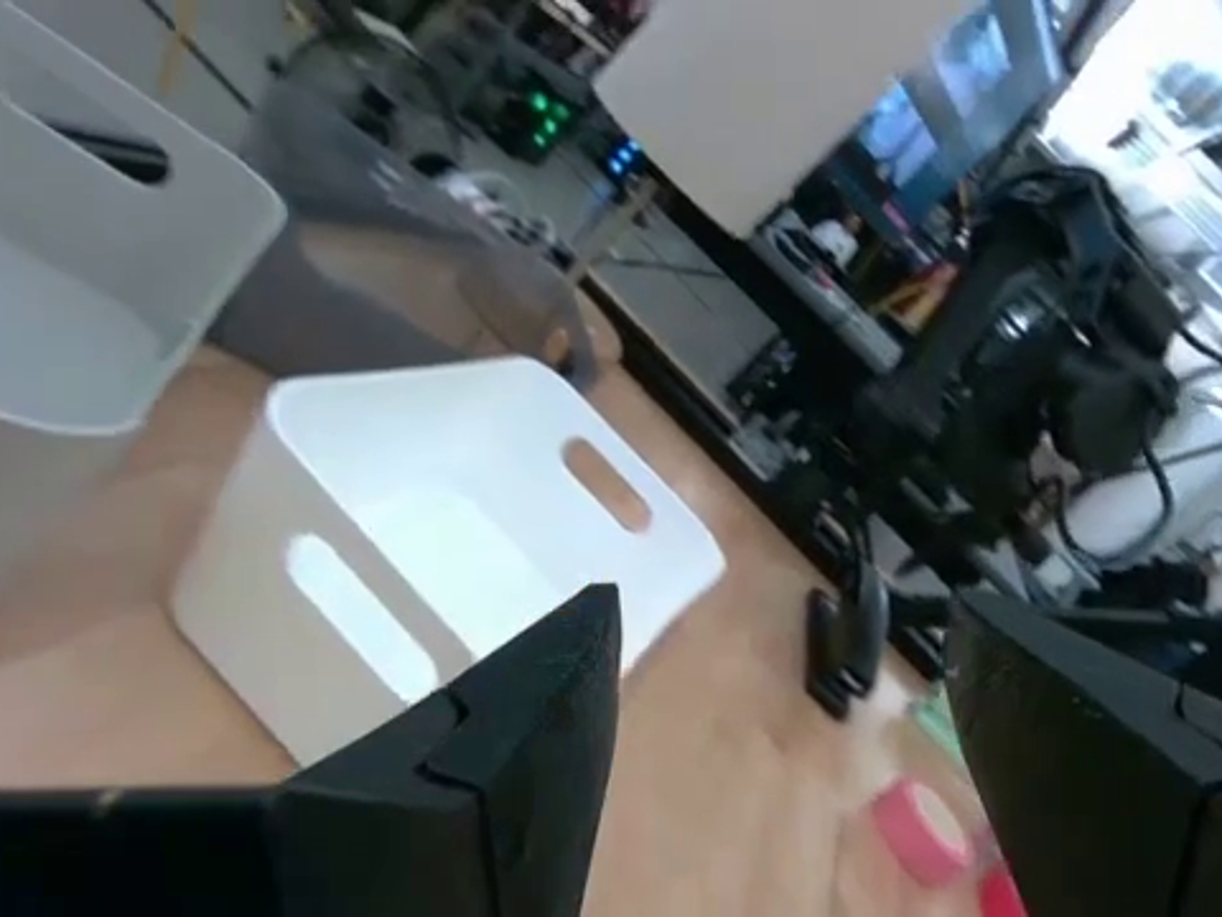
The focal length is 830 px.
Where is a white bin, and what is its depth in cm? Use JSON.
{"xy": [408, 531], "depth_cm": 36.4}
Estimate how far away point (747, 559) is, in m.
0.66
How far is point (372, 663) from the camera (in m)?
0.23
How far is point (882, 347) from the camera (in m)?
1.09
